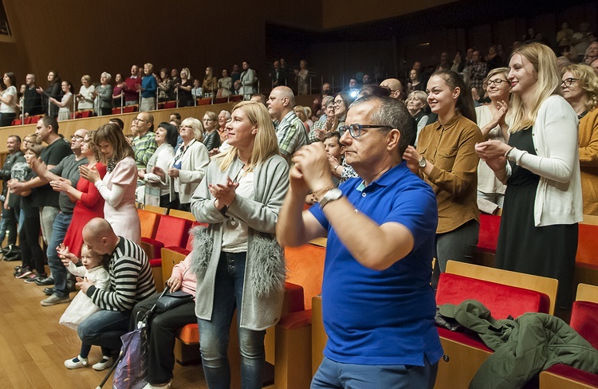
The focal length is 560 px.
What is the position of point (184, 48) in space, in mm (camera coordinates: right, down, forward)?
(-2765, -3536, 13570)

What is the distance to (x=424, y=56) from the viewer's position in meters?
14.6

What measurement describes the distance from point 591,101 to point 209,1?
1227cm

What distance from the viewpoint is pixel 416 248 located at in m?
1.16

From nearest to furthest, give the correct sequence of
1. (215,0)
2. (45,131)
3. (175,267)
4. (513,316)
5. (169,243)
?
(513,316) → (175,267) → (169,243) → (45,131) → (215,0)

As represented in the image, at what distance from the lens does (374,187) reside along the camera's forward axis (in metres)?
1.26

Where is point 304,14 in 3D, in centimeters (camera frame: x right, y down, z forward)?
(16, -481, 1501)

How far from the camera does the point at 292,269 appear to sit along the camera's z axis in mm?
2701

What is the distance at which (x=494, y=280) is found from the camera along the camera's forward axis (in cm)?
200

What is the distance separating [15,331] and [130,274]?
1258 millimetres

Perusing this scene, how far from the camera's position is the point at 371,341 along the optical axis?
1161 millimetres

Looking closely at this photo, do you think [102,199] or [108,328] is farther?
[102,199]

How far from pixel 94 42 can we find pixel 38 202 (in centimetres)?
868

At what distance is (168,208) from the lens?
15.3ft

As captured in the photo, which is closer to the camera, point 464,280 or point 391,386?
point 391,386

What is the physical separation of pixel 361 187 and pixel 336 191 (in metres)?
0.19

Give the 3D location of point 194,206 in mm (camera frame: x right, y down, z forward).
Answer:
(-385, 42, 2061)

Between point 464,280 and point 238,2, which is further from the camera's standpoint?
point 238,2

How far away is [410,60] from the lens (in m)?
14.9

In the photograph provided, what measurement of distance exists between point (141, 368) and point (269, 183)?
3.26 feet

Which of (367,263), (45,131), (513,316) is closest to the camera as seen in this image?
(367,263)

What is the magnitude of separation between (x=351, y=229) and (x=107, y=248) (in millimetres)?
1902

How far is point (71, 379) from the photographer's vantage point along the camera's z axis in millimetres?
2684
